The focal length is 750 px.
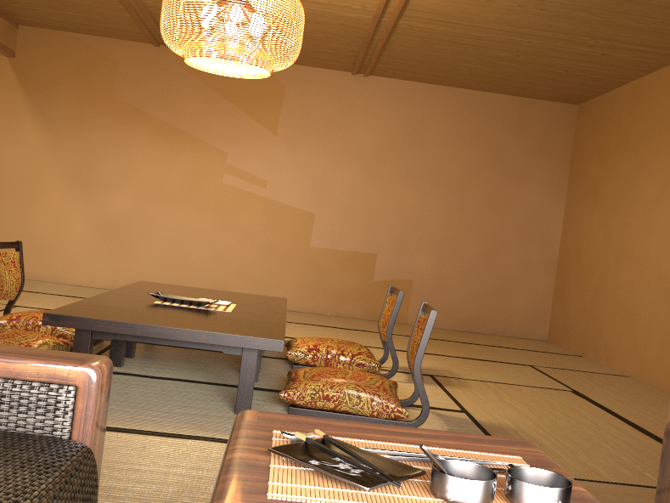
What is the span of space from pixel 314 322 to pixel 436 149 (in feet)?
7.38

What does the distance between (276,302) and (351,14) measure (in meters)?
2.37

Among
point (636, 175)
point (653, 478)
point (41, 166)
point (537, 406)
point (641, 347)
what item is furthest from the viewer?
point (41, 166)

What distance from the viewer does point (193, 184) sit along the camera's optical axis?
7653 millimetres

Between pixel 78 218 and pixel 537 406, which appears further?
pixel 78 218

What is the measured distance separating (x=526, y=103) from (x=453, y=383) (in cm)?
415

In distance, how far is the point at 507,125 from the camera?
25.7 feet

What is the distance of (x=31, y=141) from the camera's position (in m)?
7.55

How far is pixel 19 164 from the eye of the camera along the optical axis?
755cm

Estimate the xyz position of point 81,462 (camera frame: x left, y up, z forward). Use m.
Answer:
(0.43, -0.35, 1.27)

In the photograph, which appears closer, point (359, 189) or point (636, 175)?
point (636, 175)

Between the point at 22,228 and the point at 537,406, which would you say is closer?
the point at 537,406

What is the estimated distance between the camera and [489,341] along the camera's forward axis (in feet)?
23.8

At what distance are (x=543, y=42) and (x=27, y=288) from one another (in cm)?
492

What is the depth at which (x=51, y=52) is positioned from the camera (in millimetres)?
7539

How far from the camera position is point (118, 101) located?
24.9 ft

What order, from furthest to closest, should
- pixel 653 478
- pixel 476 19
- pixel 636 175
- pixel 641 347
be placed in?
1. pixel 636 175
2. pixel 641 347
3. pixel 476 19
4. pixel 653 478

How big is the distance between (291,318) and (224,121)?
7.04 ft

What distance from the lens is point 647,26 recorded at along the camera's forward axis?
5103 millimetres

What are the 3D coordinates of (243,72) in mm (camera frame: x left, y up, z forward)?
(547, 1068, 4511)

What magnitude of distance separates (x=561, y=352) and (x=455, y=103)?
8.97 ft

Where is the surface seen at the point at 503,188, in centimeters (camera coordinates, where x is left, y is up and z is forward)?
(-176, 66, 783)

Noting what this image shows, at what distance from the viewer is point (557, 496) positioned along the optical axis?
938 millimetres
